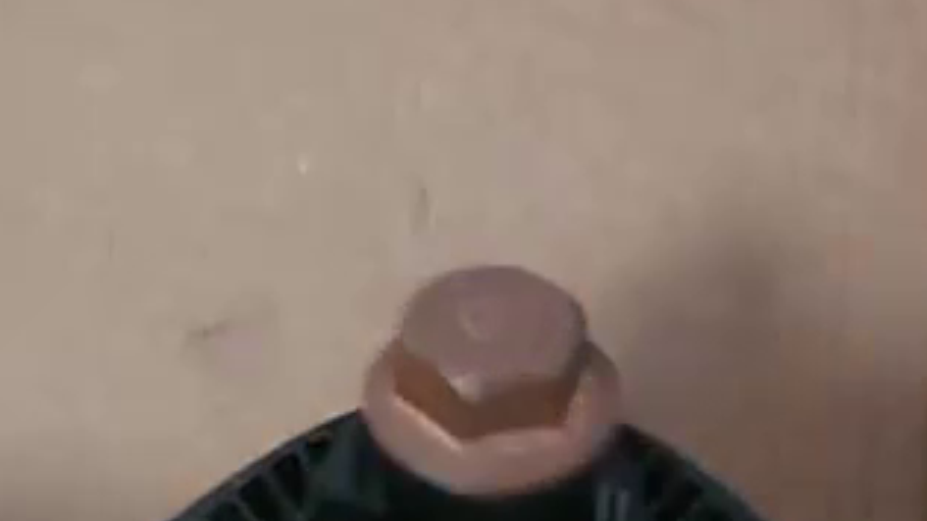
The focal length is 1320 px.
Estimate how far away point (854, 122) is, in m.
0.199
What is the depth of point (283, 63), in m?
0.206
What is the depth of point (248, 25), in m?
0.210
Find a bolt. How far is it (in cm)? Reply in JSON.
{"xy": [492, 398], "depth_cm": 10.8}
